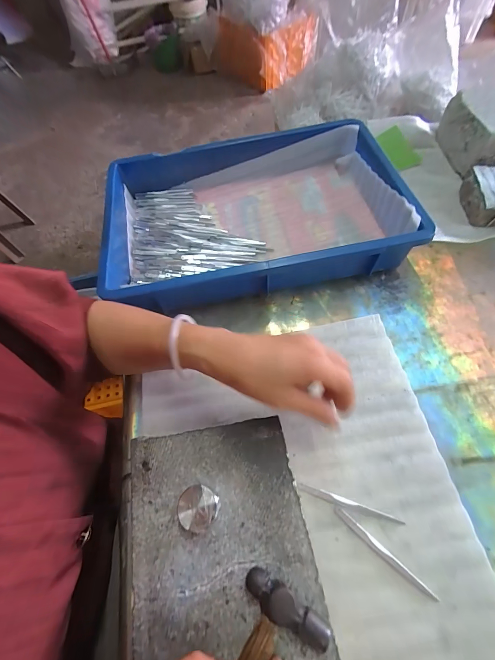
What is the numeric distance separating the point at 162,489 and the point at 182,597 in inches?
3.16

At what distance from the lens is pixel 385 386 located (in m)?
0.360

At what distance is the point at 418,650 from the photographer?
250 mm

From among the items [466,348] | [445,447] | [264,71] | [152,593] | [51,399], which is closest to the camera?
[152,593]

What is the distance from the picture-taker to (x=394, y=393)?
14.02 inches

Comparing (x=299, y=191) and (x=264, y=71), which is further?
(x=264, y=71)

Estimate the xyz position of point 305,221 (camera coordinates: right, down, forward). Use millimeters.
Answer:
(95, -182, 502)

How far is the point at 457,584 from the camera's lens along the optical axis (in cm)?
26.9

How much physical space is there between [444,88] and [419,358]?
829 millimetres

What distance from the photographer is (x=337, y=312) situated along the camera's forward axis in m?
0.417

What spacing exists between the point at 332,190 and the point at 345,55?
632 millimetres

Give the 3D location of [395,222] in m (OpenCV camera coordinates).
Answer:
(0.207, -0.151, 0.427)

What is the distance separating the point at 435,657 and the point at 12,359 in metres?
0.422

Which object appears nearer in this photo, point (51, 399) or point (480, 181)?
point (51, 399)

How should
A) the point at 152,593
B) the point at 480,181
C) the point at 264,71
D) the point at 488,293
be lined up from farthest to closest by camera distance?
the point at 264,71
the point at 480,181
the point at 488,293
the point at 152,593

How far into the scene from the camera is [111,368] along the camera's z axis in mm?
328

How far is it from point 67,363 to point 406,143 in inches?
26.95

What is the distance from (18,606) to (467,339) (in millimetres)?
498

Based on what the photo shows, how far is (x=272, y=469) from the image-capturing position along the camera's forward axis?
27.5 cm

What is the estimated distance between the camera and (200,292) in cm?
38.7

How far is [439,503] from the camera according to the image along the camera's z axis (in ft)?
0.980

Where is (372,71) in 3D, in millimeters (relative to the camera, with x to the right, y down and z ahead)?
(348, -727, 853)

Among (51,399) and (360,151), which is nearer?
(51,399)
